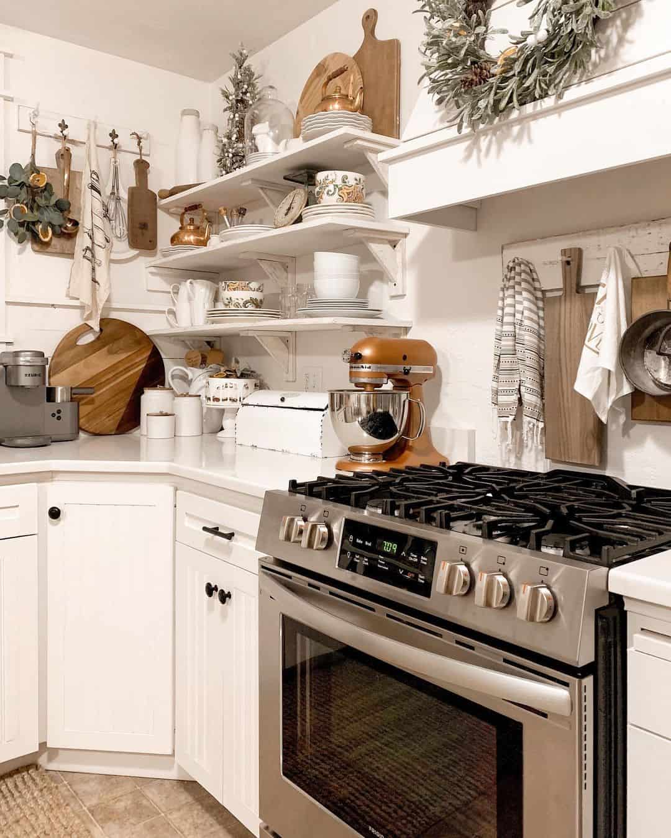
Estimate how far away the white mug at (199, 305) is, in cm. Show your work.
Edge pixels: (200, 279), (204, 325)
True size ≈ 18.0 cm
Size in pixels = √((204 - 200)² + (325 - 279)²) = 46 px
Focal length ≈ 700 px
Depth = focal length · true size / size in pixels = 700 · 18.0 / 46 = 273.9 cm
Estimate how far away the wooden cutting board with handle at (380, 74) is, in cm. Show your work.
Edge pixels: (375, 9), (375, 133)
True size ≈ 38.0 cm
Size in pixels = 133 - 9 = 124 px
Depth = focal length · true size / size in pixels = 700 · 38.0 / 124 = 214.5 cm
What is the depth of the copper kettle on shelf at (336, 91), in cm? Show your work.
Edge pixels: (345, 65), (345, 111)
True size ≈ 13.7 cm
Size in pixels = 111 - 65 = 46 px
Depth = focal length · true size / size in pixels = 700 · 13.7 / 46 = 208.5 cm
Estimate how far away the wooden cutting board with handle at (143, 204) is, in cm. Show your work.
Edge pixels: (142, 158), (142, 251)
True size ≈ 38.6 cm
Size in pixels = 251 - 158 = 93 px
Depth = focal length · true size / size in pixels = 700 · 38.6 / 93 = 290.5 cm
